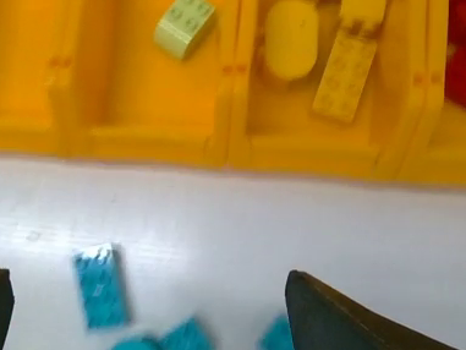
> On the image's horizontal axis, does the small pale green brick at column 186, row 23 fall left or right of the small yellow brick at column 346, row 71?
left
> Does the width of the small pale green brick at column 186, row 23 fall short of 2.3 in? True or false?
True
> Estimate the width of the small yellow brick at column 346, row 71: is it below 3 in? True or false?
True
